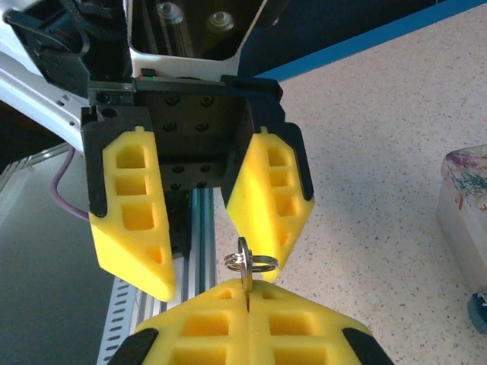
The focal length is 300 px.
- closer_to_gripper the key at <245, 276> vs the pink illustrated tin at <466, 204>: the key
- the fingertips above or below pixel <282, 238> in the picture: below
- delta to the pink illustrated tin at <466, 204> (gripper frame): right: 17.2 cm, down: 4.3 cm, forward: 13.4 cm
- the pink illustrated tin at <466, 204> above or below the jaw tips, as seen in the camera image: above
